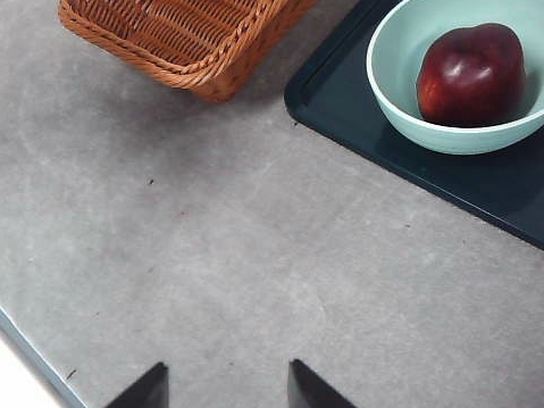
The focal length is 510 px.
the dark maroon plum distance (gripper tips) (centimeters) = 25.8
